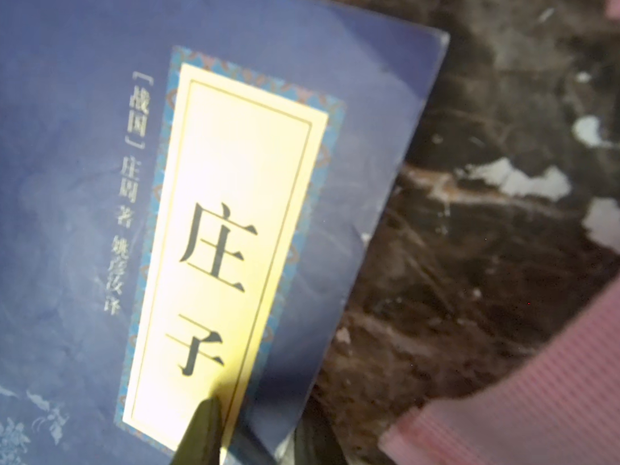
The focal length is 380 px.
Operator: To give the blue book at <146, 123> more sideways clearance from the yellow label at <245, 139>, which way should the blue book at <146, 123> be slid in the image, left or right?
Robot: left
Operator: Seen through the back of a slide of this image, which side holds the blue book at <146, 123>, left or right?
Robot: right
